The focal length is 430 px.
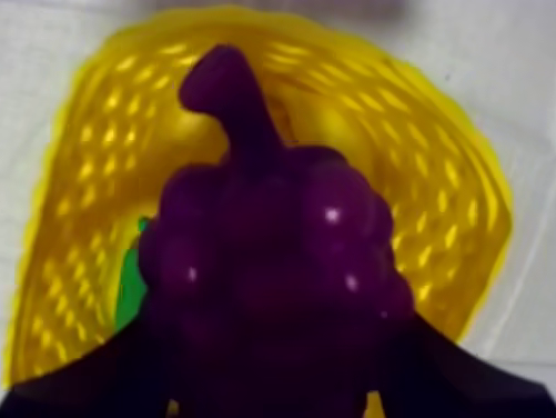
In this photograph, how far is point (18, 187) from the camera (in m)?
0.224

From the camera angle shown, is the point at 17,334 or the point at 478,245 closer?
the point at 17,334

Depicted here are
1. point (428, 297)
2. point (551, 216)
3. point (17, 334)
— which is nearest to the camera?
point (17, 334)

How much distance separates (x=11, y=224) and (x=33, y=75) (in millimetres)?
90

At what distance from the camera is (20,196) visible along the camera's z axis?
225mm

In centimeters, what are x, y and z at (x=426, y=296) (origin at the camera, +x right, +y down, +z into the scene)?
(7.2, 4.2, 19.8)

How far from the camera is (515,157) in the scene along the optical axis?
0.250 metres

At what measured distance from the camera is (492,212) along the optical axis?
169 mm

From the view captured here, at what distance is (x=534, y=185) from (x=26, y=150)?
1.064 ft

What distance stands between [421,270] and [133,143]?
145 mm

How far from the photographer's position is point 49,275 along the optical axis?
15.8cm

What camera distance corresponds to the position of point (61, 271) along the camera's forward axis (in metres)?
0.167

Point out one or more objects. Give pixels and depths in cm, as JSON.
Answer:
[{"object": "open yellow basket", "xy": [430, 145], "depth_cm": 17.6}]

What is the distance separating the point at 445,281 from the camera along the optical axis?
0.629 ft

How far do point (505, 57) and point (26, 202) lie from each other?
0.308 m

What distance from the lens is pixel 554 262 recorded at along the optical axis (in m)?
0.276

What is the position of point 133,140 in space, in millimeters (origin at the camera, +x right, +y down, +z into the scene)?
(-59, -28, 168)
